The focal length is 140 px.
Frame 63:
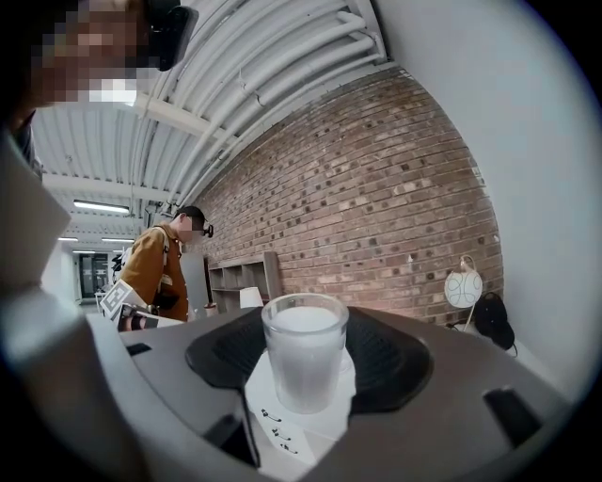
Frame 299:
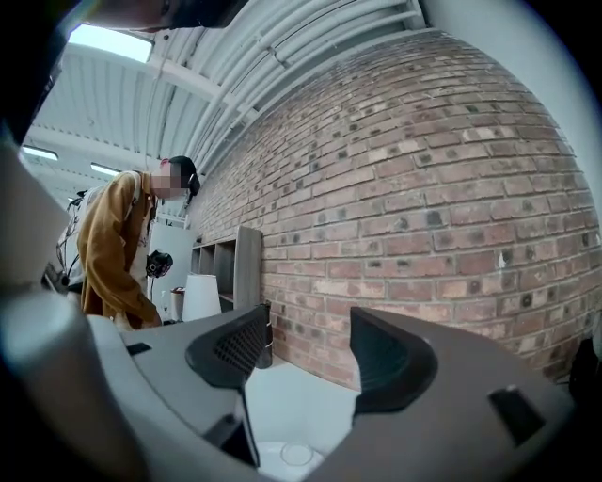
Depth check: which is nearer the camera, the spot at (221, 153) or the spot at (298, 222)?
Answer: spot at (298, 222)
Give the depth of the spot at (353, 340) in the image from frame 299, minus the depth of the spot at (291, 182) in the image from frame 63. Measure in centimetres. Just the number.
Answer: -93.7
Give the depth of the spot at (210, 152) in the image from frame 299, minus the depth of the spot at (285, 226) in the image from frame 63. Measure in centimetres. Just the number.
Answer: 46.1
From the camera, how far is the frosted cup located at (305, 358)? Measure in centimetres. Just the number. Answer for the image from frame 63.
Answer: 7.5
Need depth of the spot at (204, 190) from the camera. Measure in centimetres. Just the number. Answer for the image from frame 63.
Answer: 193.5
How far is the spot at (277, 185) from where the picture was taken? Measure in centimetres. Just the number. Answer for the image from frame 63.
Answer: 109.6
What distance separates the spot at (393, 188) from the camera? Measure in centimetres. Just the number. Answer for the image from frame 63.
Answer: 66.4
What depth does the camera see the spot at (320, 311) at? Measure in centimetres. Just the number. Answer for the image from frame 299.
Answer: 44.7
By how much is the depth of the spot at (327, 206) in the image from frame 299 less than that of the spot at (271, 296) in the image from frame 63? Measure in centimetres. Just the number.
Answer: 42.6
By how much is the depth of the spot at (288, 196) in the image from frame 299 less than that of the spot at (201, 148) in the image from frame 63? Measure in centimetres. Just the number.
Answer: 54.0
